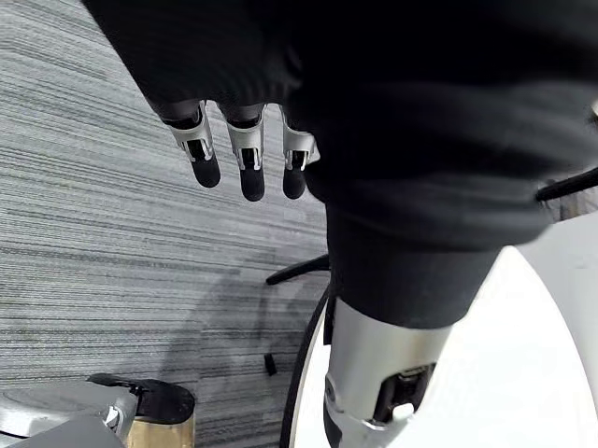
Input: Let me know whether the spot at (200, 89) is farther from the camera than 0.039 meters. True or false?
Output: True.
